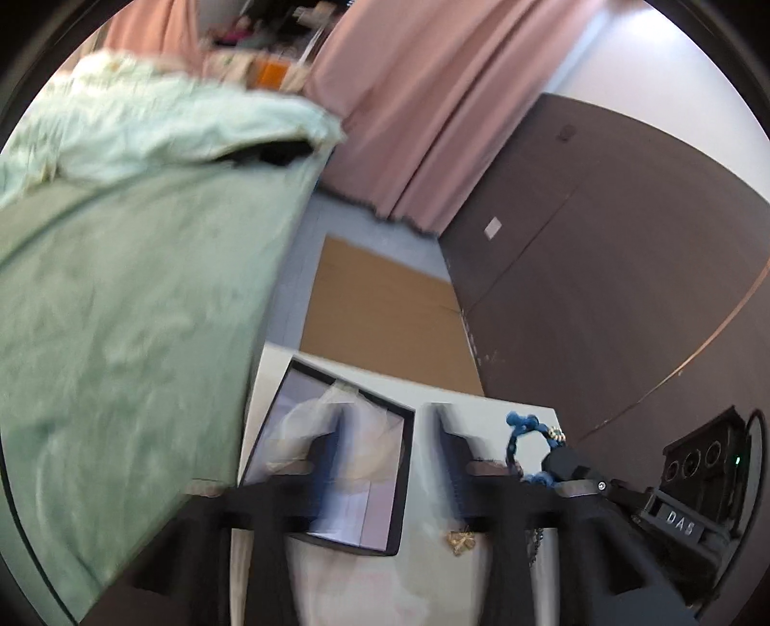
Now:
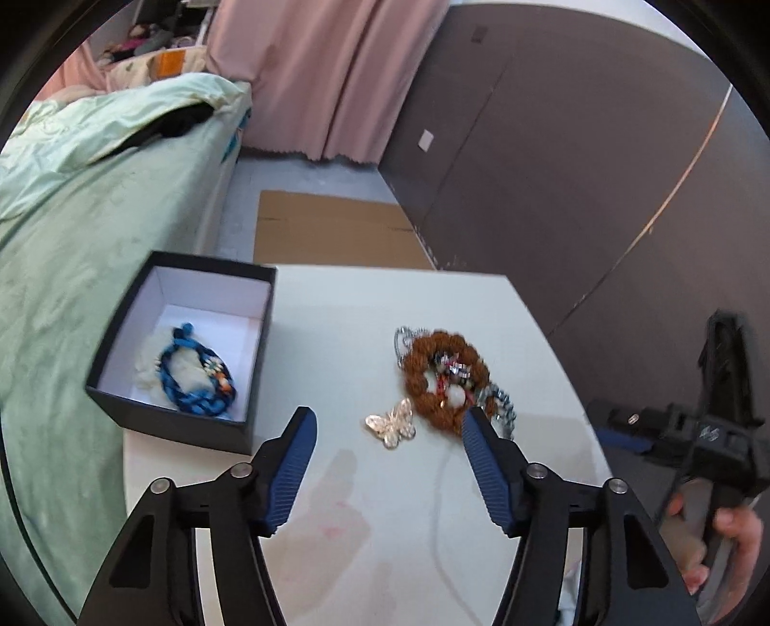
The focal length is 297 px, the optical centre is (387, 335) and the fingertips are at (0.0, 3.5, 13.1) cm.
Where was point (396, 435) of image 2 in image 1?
[463, 546]
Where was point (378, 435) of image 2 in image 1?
[452, 544]
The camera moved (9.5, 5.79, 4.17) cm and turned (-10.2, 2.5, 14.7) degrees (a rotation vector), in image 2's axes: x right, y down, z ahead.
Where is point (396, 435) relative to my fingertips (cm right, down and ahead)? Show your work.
Match in image 1: (463, 546)
Lens distortion: too large to triangulate
Depth by eye ≈ 21.0 cm
Right of the camera ≈ 0.7 cm
Down from the camera ≈ 7.4 cm
From the fingertips = (right, down, depth) - fingertips = (0.7, 7.4, 21.0) - (0.0, 3.5, 13.1) = (0.7, 3.9, 7.9) cm
Between the fingers? no
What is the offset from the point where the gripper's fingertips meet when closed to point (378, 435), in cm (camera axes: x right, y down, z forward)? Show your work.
Match in image 1: (452, 544)
Lens distortion: too large to triangulate
Depth by eye ≈ 20.6 cm
Right of the camera ≈ -0.6 cm
Down from the camera ≈ 7.2 cm
From the fingertips = (right, down, depth) - fingertips = (-0.6, 7.2, 20.6) - (0.0, 3.5, 13.1) = (-0.6, 3.7, 7.5) cm
Between the fingers? no
